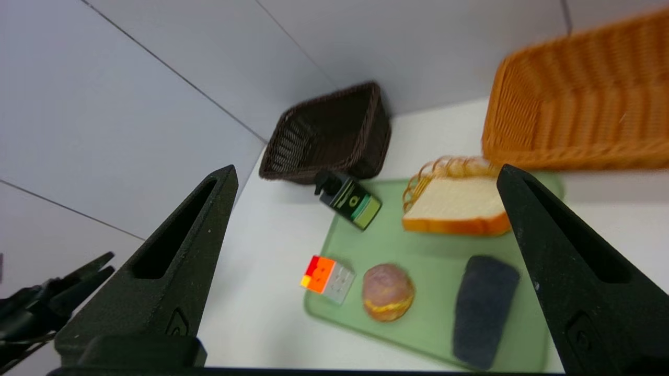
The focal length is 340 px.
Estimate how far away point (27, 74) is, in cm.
65.4
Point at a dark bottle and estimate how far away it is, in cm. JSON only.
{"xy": [347, 197], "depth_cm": 54.6}
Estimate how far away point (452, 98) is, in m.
0.611
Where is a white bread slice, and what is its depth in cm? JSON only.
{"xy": [458, 207], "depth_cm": 41.3}
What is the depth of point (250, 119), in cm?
94.0
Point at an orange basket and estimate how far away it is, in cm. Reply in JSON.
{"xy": [577, 118], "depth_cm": 44.6}
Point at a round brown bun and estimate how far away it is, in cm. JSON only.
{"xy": [389, 291], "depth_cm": 44.9}
